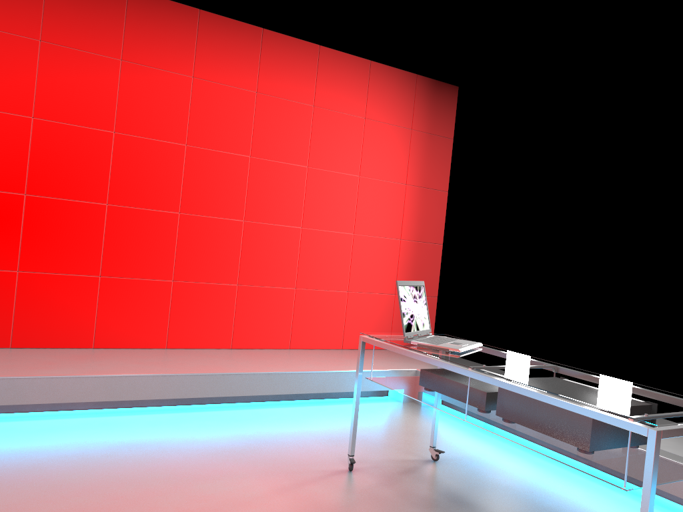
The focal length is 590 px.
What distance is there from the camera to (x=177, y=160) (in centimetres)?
430

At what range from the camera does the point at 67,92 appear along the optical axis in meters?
3.91

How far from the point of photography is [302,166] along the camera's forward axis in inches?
189

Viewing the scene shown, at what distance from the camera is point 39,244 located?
12.7 feet

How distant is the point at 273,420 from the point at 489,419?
5.62 ft

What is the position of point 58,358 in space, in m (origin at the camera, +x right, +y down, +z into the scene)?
(-1.76, 0.64, 3.68)

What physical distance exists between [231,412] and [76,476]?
128 cm

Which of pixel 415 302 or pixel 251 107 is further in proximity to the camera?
pixel 251 107

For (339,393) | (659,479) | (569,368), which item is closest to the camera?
(659,479)

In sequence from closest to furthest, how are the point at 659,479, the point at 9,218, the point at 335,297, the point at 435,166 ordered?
1. the point at 659,479
2. the point at 9,218
3. the point at 335,297
4. the point at 435,166

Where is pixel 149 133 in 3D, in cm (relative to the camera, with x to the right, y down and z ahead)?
(-136, -87, 419)

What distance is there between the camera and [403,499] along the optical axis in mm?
2661

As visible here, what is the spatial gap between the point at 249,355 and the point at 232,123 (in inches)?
69.1

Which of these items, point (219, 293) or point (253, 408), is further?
point (219, 293)

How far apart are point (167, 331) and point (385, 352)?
6.21ft

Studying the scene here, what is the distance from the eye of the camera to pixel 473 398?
8.07 ft

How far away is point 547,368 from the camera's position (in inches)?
95.4

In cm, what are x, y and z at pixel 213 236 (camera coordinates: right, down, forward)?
(-96, -15, 446)

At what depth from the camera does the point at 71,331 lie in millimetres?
4007

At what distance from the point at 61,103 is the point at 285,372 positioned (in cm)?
232

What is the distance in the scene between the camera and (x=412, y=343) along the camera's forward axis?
8.82ft

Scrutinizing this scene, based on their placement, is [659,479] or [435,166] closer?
[659,479]

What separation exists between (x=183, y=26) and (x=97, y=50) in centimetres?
64
